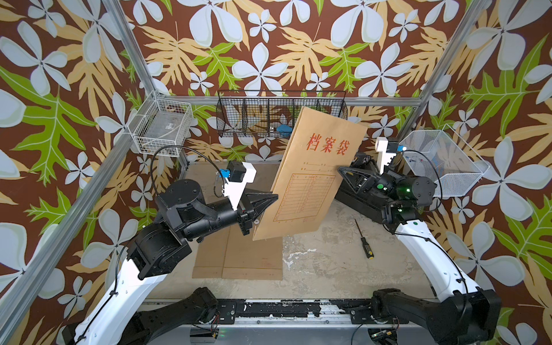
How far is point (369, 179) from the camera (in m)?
0.51
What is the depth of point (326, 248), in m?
0.92
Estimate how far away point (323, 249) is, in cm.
92.0
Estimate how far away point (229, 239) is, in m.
0.93
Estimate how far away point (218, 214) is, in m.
0.41
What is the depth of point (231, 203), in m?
0.42
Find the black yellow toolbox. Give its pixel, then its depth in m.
(367, 203), 0.921 m
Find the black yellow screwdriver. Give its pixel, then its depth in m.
(367, 250), 0.880 m
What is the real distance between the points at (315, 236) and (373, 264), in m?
0.26
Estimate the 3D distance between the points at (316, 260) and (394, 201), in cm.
43.9
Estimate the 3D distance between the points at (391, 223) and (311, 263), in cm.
41.6
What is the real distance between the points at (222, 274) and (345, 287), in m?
0.48
